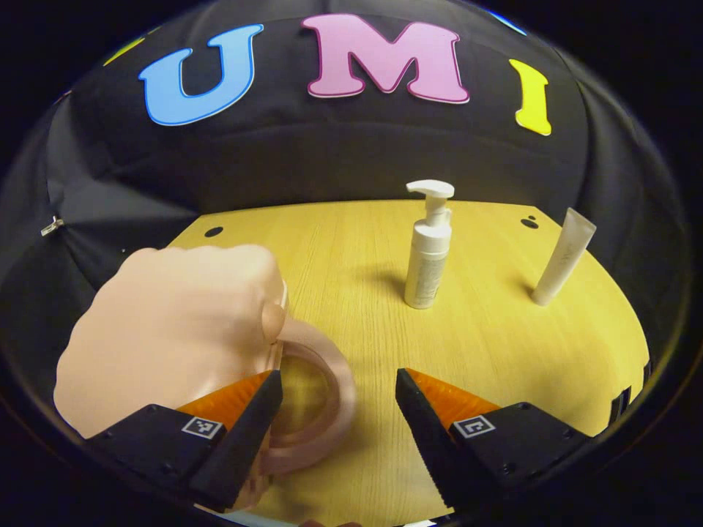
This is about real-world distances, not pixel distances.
<question>What's the length of the vector from the point at <325, 326> to the point at <305, 268>?</question>
<answer>About 5.7 inches</answer>
<question>Distance between the wooden table near <493, 351> and the point at <402, 435> please</question>
<answer>About 6.5 inches</answer>
<question>How far away does the point at <392, 302> sit from the point where this was shot?</question>
<answer>About 13.2 inches</answer>
<question>The wooden table near <493, 351> is how far from the camera?</question>
<answer>About 9.7 inches</answer>
<question>Estimate the distance between the camera and the point at <305, 268>.</question>
<answer>About 16.3 inches</answer>
<question>the depth at the point at <485, 232>?</question>
<answer>About 19.2 inches</answer>
